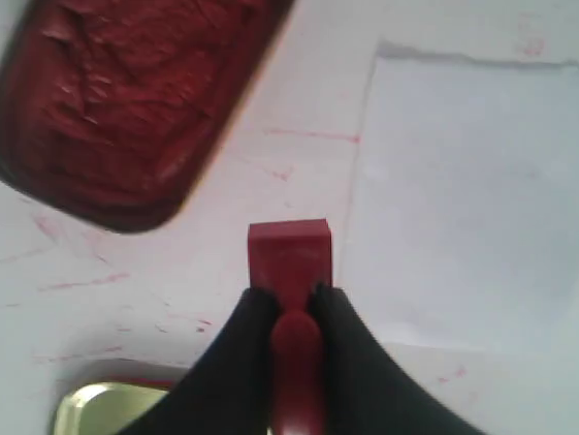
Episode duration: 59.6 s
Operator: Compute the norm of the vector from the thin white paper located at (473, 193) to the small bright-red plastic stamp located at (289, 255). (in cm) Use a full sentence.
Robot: The distance separating the thin white paper located at (473, 193) and the small bright-red plastic stamp located at (289, 255) is roughly 13.2 cm.
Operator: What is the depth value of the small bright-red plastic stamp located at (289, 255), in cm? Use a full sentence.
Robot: The small bright-red plastic stamp located at (289, 255) sits 12.1 cm from the camera.
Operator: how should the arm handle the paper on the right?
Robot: Gently, and avoid creasing or smearing it.
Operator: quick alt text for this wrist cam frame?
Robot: A gripper holds a red block-like object over a red-smeared white surface, with a sheet of white paper and a tray of dark red material nearby.
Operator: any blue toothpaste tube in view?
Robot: No, none in view.
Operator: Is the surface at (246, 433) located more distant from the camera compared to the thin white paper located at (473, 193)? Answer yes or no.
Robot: no
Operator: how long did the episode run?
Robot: The episode ran for 59.6 s.
